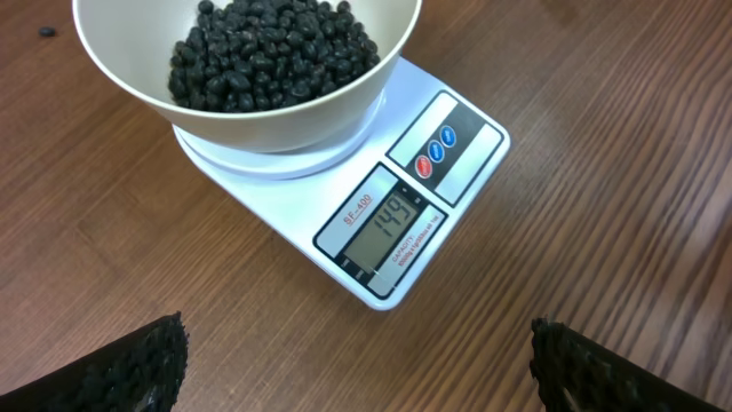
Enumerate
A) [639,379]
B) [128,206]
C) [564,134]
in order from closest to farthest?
[639,379] < [128,206] < [564,134]

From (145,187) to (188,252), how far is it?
5.8cm

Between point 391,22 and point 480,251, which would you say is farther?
point 480,251

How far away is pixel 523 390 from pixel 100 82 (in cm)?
36.2

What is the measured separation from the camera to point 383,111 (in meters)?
0.249

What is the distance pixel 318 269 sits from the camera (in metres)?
0.236

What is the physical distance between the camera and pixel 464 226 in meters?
0.249

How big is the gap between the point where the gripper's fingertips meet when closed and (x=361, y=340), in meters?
0.134

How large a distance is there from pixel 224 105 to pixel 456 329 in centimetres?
18.8

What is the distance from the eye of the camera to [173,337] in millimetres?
90

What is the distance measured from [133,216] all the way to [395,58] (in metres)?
0.197

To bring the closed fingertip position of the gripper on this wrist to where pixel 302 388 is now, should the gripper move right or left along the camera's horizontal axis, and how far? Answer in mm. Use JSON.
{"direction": "left", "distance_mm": 36}

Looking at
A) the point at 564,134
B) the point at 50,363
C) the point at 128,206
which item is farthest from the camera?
the point at 564,134

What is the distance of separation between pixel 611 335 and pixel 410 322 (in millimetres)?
126

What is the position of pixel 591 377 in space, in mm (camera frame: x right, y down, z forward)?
(46, 34, 75)

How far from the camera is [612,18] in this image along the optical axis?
0.319 meters

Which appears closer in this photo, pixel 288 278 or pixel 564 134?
pixel 288 278

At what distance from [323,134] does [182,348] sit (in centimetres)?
12.7

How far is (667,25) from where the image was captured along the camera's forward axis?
0.319m

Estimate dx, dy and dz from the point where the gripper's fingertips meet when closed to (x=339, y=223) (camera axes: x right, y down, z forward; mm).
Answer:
(-16, -24, 128)

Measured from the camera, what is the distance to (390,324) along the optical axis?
0.225m

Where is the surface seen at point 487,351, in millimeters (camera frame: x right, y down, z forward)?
(73, 87, 222)

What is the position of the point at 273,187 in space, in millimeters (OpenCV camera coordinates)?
(-57, -12, 228)

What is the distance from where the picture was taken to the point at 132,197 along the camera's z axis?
0.814ft

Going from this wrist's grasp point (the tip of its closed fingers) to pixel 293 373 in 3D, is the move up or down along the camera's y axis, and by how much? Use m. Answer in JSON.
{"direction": "down", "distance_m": 0.062}

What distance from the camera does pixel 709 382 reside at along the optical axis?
0.221m

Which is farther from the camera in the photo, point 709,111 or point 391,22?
point 709,111
